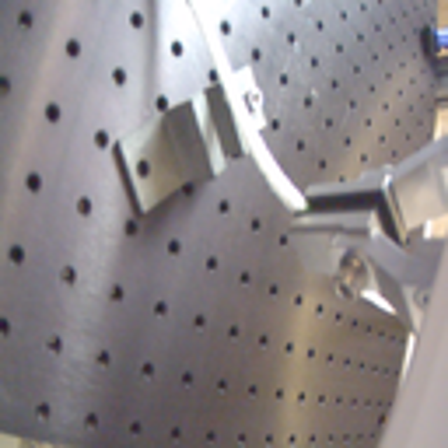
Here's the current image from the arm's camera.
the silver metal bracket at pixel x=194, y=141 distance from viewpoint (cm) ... 17.1
